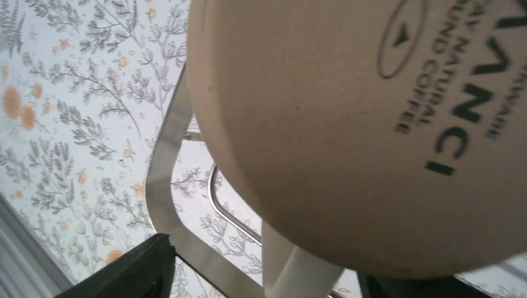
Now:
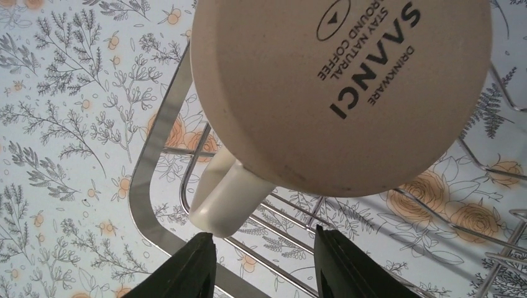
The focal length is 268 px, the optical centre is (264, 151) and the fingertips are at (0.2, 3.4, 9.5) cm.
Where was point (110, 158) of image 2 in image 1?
[144, 118]
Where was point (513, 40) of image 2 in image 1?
out of view
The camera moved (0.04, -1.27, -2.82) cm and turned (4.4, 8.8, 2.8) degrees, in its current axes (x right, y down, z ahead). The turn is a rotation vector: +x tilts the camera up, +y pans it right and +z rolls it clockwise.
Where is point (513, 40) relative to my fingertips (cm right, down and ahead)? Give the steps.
Match in image 1: out of view, so can't triangulate
Estimated depth ≈ 18.0 cm
Right of the camera ≈ 16.9 cm
Down from the camera ≈ -7.5 cm
Offset = (right, down, depth) − fingertips = (16.9, -7.5, 18.0) − (0.2, 3.4, 9.5) = (16.7, -10.9, 8.5) cm
If I closed now, would that point be between the fingertips? no
